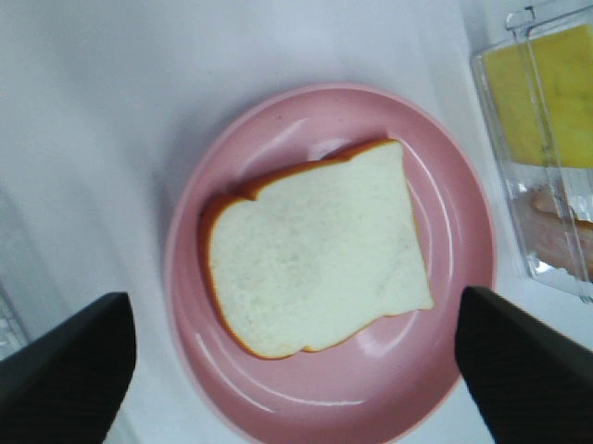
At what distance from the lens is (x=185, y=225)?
230mm

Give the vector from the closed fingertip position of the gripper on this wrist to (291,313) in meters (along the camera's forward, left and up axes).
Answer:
(0.130, 0.002, -0.030)

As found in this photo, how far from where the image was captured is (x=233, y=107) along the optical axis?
258 millimetres

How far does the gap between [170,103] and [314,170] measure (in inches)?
3.35

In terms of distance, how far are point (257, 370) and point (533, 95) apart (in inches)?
9.36

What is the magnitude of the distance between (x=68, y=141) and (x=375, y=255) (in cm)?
17.4

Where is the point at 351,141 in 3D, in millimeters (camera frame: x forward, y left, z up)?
(281, -35, 37)

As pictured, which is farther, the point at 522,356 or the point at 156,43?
the point at 156,43

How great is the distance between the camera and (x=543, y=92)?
0.282m

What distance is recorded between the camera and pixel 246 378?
26.1 centimetres

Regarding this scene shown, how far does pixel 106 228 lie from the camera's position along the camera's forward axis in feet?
0.770

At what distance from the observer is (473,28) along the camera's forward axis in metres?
0.327

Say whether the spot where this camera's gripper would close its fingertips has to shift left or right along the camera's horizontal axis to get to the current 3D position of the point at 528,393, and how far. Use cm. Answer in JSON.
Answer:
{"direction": "right", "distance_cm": 4.6}

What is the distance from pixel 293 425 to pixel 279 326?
0.064 meters

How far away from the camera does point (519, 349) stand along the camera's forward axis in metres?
0.093

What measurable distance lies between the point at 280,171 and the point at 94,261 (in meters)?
0.107

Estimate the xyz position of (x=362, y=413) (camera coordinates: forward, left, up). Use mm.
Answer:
(287, -42, -132)

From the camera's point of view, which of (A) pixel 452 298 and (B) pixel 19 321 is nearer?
(B) pixel 19 321

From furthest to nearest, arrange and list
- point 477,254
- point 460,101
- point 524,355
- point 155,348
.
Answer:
point 460,101
point 477,254
point 155,348
point 524,355

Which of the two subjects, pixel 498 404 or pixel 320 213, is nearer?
pixel 498 404

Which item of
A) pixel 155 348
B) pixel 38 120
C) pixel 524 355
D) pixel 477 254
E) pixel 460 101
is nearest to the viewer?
pixel 524 355

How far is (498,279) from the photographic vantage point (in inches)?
13.64

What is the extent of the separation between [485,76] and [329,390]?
23.7cm

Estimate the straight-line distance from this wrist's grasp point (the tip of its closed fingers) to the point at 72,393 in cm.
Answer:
5.3

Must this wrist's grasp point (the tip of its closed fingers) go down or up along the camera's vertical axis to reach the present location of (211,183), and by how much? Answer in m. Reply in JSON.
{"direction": "up", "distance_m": 0.041}

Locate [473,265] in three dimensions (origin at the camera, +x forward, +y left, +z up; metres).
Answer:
(0.305, -0.118, -0.043)

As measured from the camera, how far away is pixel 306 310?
0.254m
